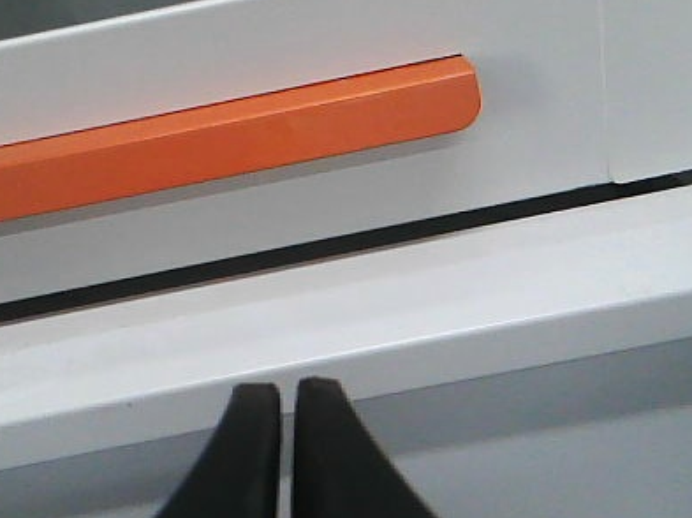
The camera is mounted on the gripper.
Find the depth of the spot at pixel (113, 113). I need it in centimetres. Tell me briefly.
=> About 32.0 cm.
Please tell me the depth of the spot at pixel (173, 80) as seen from the camera. I need it in centimetres. Tell me briefly.
=> Depth: 31.8 cm.
What distance separates the spot at pixel (613, 134) from the camera (centimetres)? Tell me briefly.
=> Estimated at 33.8 cm.
What distance separates the spot at pixel (437, 90) from the camera (centimetres)? Answer in a sentence.
=> It's roughly 31.0 cm from the lens.
what depth is the spot at pixel (257, 32) at
I need it in centimetres. Answer in a sentence.
=> It's 31.4 cm away.
the depth at the spot at pixel (534, 353) (centimetres)? Answer in a sentence.
=> That's 31.3 cm.
Report the depth value at the spot at pixel (110, 436). I need it in centimetres. Tell me briefly.
=> Around 31.1 cm.
